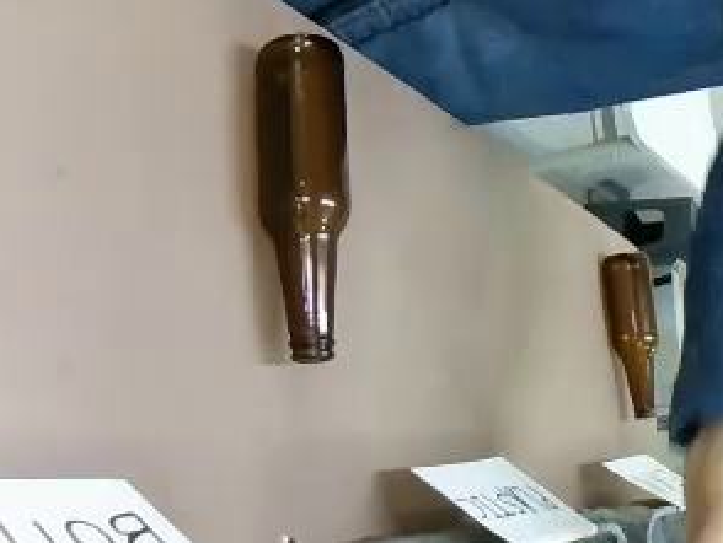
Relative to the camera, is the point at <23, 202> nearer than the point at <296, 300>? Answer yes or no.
Yes.
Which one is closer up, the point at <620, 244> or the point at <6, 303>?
The point at <6, 303>.
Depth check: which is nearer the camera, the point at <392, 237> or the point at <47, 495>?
The point at <47, 495>.
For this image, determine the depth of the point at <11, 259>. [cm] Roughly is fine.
39 centimetres.
